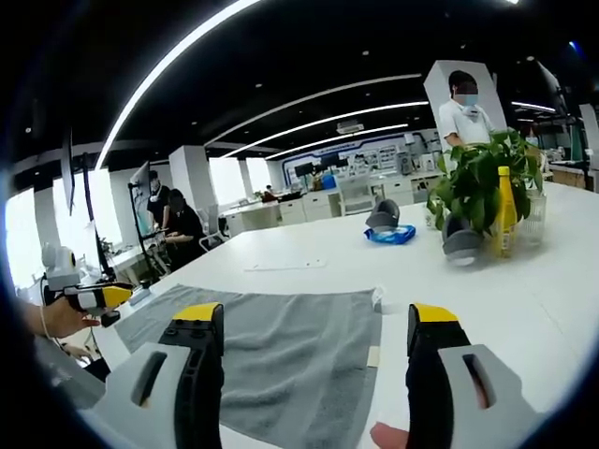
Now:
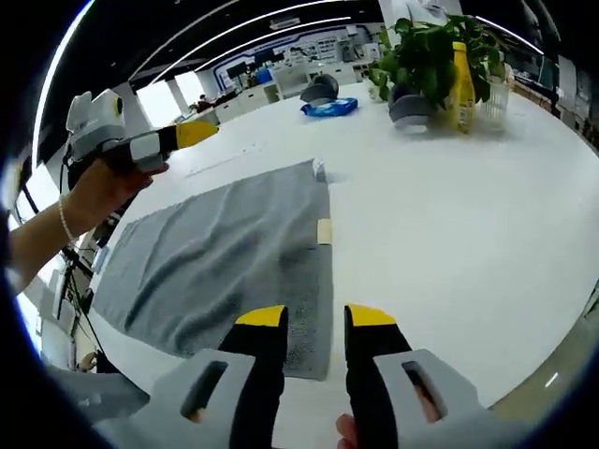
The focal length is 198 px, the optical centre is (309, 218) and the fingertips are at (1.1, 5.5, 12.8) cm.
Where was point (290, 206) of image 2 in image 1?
[346, 330]
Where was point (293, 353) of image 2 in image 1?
[324, 440]
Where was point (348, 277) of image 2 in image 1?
[386, 392]
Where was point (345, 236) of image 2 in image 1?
[391, 360]
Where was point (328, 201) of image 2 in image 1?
[380, 330]
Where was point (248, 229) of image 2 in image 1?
[304, 342]
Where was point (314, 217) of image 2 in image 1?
[366, 343]
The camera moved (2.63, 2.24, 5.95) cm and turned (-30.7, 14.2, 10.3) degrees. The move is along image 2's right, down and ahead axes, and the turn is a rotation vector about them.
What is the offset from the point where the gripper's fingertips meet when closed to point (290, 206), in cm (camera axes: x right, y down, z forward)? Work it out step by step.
Match in image 1: (346, 330)
Lens distortion: too large to triangulate
Depth by eye ≈ 29.0 cm
Right of the camera = (x − centre x) × depth / focal length = (290 − 309) × 29.0 / 198 = -2.8 cm
Down from the camera = (y − centre y) × depth / focal length = (206 − 218) × 29.0 / 198 = -1.8 cm
Offset = (right, down, depth) − fingertips = (-2.8, -1.8, 29.0) − (1.1, 5.5, 12.8) = (-3.9, -7.3, 16.2) cm
Between the fingers? no
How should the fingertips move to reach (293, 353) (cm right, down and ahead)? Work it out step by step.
Match in image 1: (324, 440)
Lens distortion: too large to triangulate
Depth by eye ≈ 15.0 cm
Right of the camera ≈ -1.5 cm
Down from the camera ≈ 12.4 cm
Offset = (right, down, depth) − fingertips = (-1.5, 12.4, 15.0) − (1.1, 5.5, 12.8) = (-2.6, 6.9, 2.2) cm
Between the fingers? no
